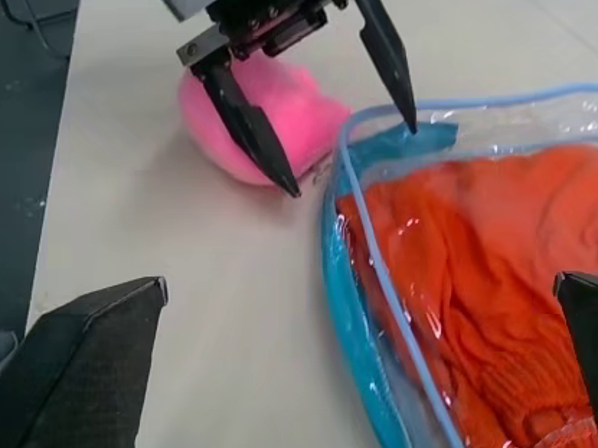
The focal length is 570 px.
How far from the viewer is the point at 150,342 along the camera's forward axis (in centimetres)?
9.6

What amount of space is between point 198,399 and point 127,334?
149mm

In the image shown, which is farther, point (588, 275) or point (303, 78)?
point (303, 78)

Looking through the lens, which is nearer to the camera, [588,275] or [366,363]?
[588,275]

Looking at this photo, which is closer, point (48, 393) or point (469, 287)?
point (48, 393)

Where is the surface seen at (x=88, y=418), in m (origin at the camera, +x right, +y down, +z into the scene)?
(-0.026, 0.024, 0.071)

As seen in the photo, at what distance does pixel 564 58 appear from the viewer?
0.401 m

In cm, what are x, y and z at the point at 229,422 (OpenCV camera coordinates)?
(-2.6, 7.6, 21.5)

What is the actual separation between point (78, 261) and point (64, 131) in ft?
0.397

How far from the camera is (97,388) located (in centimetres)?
7.4

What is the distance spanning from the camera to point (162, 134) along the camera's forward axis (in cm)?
36.2

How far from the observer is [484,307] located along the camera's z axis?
0.718 ft

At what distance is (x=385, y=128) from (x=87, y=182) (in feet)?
0.563

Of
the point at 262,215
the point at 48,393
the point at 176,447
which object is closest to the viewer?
the point at 48,393

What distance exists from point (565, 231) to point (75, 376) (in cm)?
22.1

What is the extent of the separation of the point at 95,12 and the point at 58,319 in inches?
19.20

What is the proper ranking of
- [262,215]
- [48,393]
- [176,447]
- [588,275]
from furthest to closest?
[262,215] → [176,447] → [588,275] → [48,393]

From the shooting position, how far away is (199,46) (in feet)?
0.862

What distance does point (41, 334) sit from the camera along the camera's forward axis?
7.3 centimetres

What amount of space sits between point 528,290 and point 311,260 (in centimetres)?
10.0

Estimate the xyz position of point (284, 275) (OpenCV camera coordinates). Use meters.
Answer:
(-0.007, 0.024, 0.267)

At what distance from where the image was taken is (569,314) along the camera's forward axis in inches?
3.71

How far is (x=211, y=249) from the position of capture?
0.284 m
